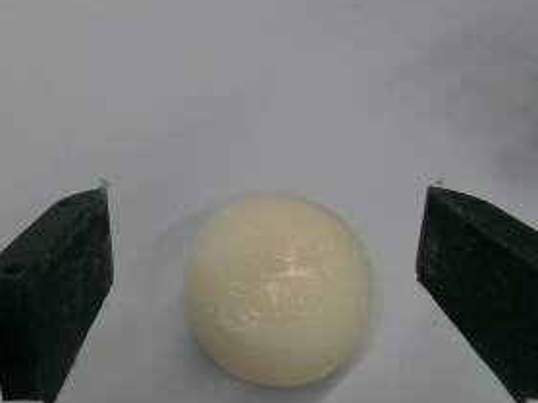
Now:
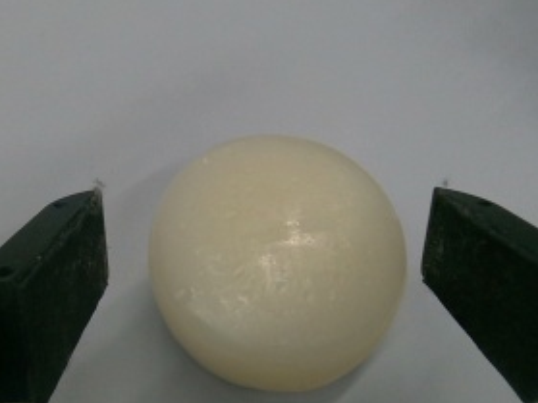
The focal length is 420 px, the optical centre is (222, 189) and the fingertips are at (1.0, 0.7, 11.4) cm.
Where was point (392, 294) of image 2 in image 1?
[363, 312]
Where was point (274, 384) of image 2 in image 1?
[277, 377]
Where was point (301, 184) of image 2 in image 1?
[297, 230]
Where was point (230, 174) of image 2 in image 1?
[244, 223]
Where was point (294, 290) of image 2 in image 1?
[292, 307]
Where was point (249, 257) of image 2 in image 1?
[260, 284]
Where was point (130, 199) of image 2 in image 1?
[161, 243]
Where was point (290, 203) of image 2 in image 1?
[289, 245]
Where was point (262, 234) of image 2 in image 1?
[269, 268]
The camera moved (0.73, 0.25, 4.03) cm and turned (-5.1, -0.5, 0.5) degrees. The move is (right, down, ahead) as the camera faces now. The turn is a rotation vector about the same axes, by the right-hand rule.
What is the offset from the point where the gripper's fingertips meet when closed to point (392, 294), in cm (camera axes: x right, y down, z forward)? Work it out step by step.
Same point in image 1: (363, 312)
Lens distortion: small
With the camera's turn undone = (363, 312) rotated by (5.1, 0.5, -0.5) degrees = (365, 271)
Disparity in x = 365 - 392 = -27 px
Pixels from centre = 365 - 222 = 143 px
Depth = (focal length * move right - pixels from centre * move ahead) / disparity = (420 * 0.73 - 143 * 4.03) / (-27) = (306.6 - 576.29) / (-27) = -269.69 / (-27) = 10.0 cm
Right of the camera = (x - centre x) * depth / focal length = (392 - 222) * 10.0 / 420 = 4.0 cm
Down from the camera = (y - centre y) * depth / focal length = (294 - 189) * 10.0 / 420 = 2.5 cm
Offset = (right, down, depth) - fingertips = (4.0, 2.5, 10.0) - (1.0, 0.7, 11.4) = (3.0, 1.8, -1.4) cm
Would the fingertips close on that exact spot? maybe
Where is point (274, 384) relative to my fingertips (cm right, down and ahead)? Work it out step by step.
Same point in image 1: (277, 377)
Lens distortion: small
With the camera's turn undone = (277, 377) rotated by (5.1, 0.5, -0.5) degrees = (280, 333)
Disparity in y = 333 - 384 = -51 px
Pixels from centre = 333 - 189 = 144 px
Depth = (focal length * move down - pixels from centre * move ahead) / disparity = (420 * 0.25 - 144 * 4.03) / (-51) = (105 - 580.32) / (-51) = -475.32 / (-51) = 9.3 cm
Right of the camera = (x - centre x) * depth / focal length = (274 - 222) * 9.3 / 420 = 1.2 cm
Down from the camera = (y - centre y) * depth / focal length = (384 - 189) * 9.3 / 420 = 4.3 cm
Offset = (right, down, depth) - fingertips = (1.2, 4.3, 9.3) - (1.0, 0.7, 11.4) = (0.2, 3.6, -2.1) cm
Would the fingertips close on that exact spot? no
